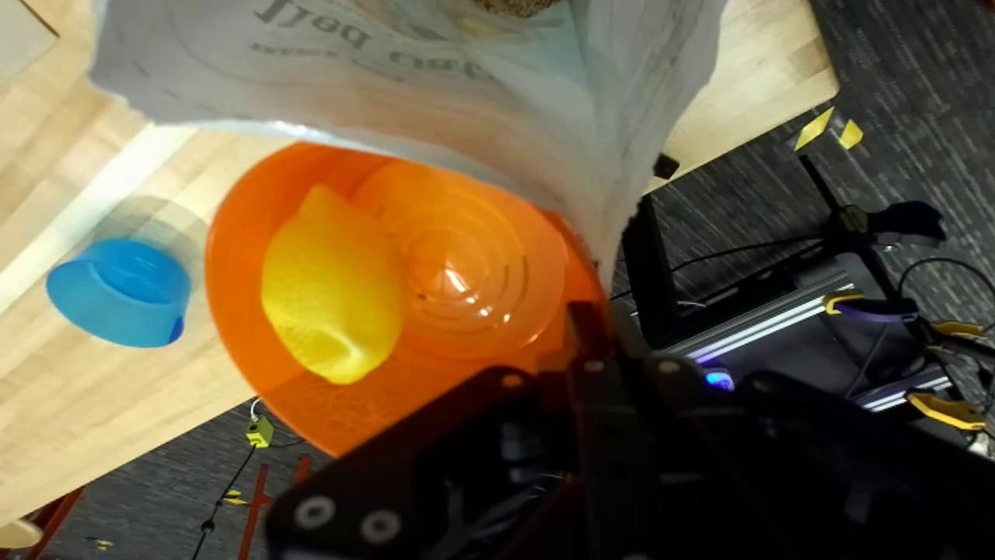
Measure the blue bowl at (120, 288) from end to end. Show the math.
Physical size: about 12.8 cm
Edges: (47, 277), (187, 303)
Size in pixels = sqrt((187 - 47)^2 + (303 - 277)^2) = 142 px
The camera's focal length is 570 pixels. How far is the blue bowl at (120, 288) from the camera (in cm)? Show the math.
Depth = focal length * physical size / size in pixels = 570 * 12.8 / 142 = 51.4 cm
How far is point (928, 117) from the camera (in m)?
1.324
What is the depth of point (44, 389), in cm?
67.8
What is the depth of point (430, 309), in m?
0.207
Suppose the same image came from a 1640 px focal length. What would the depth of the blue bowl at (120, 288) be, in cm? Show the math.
Depth = focal length * physical size / size in pixels = 1640 * 12.8 / 142 = 147.8 cm
